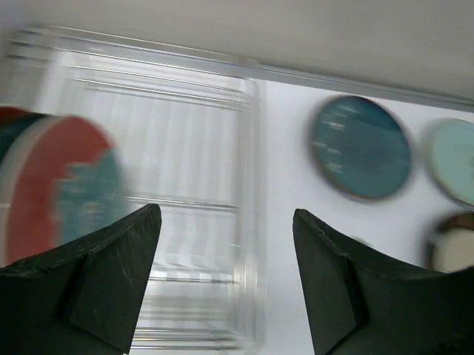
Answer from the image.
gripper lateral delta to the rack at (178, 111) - Left 0.098 m
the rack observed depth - 0.504 m
